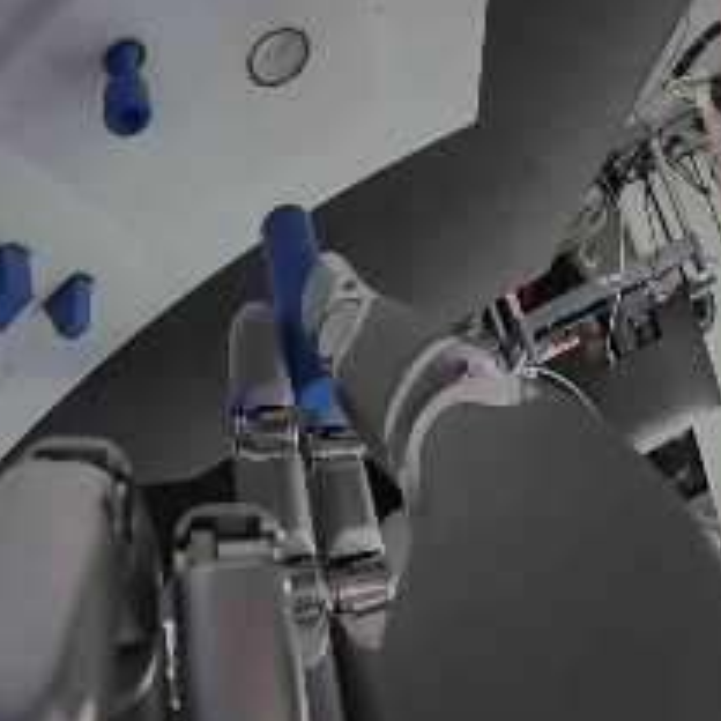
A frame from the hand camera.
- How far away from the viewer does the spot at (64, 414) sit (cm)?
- Its depth is about 31.0 centimeters.
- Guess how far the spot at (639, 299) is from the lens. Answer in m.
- Around 1.393 meters.
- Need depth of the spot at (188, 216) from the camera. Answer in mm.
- Roughly 213 millimeters.
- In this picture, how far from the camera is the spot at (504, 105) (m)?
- The camera is 0.259 meters from the spot at (504, 105).
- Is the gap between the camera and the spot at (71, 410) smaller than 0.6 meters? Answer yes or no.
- yes
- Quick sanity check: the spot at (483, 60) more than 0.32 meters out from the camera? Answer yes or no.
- no
